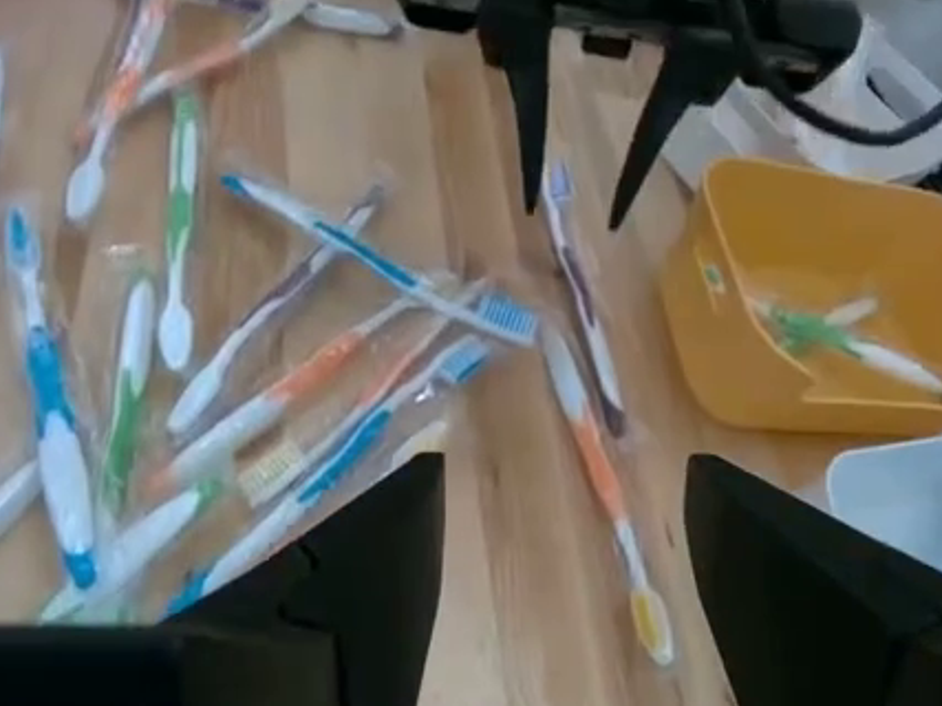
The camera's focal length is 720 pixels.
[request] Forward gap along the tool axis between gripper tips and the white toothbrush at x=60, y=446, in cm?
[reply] 13.9 centimeters
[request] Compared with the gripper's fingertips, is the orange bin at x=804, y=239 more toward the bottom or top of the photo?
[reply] top
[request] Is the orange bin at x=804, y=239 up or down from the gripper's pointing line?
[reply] down
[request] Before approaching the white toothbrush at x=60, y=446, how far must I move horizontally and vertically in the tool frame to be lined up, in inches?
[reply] 6.8 inches left, 2.6 inches down
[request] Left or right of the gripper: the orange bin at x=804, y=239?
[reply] right
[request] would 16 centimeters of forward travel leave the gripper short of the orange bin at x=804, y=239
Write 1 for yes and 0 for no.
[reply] 1
